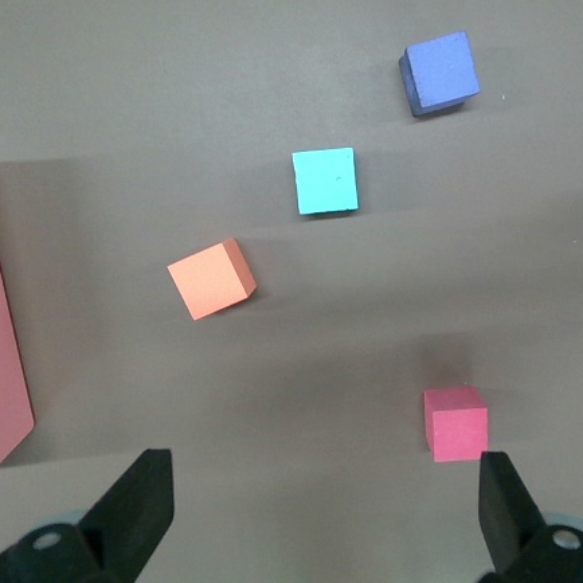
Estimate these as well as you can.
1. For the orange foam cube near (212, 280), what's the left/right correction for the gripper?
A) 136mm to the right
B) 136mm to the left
B
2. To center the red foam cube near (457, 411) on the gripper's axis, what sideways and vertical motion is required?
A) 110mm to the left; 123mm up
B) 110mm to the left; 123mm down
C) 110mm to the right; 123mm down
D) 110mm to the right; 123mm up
C
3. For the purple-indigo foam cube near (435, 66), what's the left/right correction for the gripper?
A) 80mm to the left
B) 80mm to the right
B
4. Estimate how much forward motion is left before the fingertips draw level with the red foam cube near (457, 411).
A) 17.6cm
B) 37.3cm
B
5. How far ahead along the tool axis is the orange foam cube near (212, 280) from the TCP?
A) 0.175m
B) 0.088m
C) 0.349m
C
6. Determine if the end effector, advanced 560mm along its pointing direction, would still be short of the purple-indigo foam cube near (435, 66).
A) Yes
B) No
B
